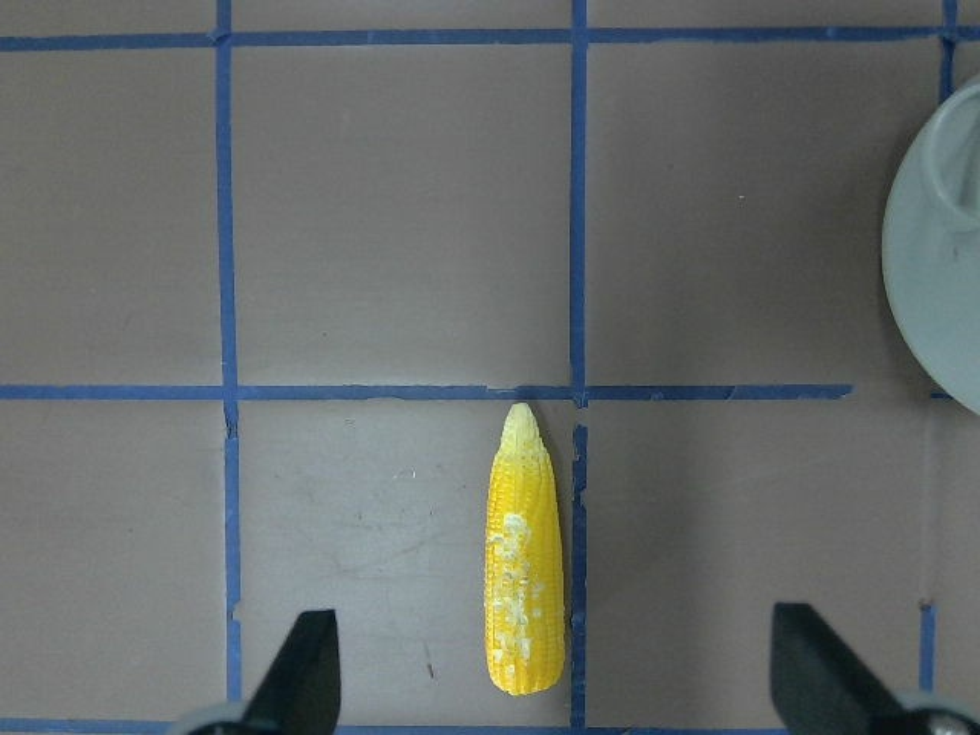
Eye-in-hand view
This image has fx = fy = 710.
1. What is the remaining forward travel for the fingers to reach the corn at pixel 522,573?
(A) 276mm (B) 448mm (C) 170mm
(A) 276mm
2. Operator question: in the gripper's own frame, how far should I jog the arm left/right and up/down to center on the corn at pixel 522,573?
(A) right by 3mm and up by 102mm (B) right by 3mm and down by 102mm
(B) right by 3mm and down by 102mm
